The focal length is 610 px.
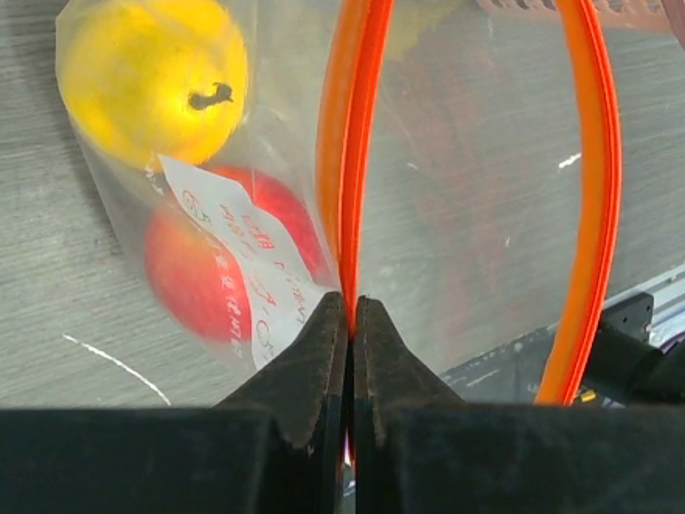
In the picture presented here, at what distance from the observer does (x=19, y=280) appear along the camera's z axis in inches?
11.98

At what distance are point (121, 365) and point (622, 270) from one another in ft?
1.587

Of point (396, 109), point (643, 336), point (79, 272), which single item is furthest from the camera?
point (643, 336)

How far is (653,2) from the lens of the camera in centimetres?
27.8

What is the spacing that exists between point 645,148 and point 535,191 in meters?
0.155

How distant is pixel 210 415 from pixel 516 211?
0.482m

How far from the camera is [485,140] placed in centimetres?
44.9

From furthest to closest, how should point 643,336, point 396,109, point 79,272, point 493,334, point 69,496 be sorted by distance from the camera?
point 643,336 → point 493,334 → point 396,109 → point 79,272 → point 69,496

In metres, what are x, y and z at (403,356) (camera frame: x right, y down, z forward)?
(0.010, 0.017, 0.102)

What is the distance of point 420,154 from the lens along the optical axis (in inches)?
16.51

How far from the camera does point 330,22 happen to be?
352 mm

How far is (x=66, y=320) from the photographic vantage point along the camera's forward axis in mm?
323

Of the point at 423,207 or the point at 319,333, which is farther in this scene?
the point at 423,207

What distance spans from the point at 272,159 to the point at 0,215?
144mm

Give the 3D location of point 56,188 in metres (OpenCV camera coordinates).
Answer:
(-0.141, -0.034, 0.301)

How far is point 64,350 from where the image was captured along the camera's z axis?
0.327 metres

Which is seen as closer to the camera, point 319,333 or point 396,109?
point 319,333

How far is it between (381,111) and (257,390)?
326mm

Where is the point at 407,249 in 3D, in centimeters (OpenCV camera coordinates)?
(4.7, -0.6, 43.8)

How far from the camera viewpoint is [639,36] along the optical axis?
1.687 feet

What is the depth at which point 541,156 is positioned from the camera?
488 mm

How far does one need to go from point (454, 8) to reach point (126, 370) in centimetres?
30.6

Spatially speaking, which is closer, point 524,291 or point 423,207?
point 423,207
